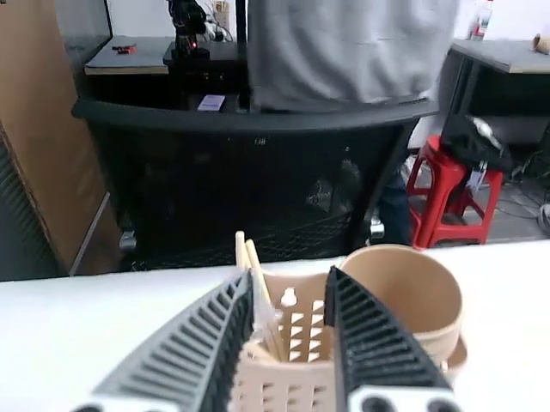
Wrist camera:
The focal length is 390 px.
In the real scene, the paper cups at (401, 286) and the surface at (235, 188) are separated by fourteen inches, point to point.
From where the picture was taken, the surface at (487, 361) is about fourteen inches away.
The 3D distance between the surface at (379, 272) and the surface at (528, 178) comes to seventy-six inches.
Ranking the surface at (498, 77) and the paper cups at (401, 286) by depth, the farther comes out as the surface at (498, 77).
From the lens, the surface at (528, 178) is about seventy-one inches away.
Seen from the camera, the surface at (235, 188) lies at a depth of twenty-three inches.
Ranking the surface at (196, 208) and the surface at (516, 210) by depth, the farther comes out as the surface at (516, 210).
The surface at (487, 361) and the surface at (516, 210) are fifty-nine inches apart.
